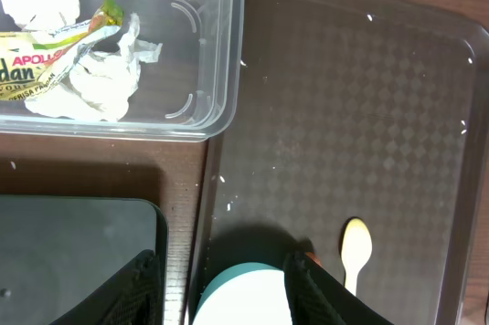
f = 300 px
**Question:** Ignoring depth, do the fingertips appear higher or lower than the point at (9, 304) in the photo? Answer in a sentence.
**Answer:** The fingertips are higher in the photo.

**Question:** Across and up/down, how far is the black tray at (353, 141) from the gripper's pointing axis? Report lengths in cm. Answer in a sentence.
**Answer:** Go 13.6 cm right and 4.2 cm down.

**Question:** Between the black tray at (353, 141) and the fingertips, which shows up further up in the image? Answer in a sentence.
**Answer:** In the image, the black tray at (353, 141) appears further up.

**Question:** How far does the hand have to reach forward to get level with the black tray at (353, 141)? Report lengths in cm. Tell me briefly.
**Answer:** Looks like 21.1 cm.

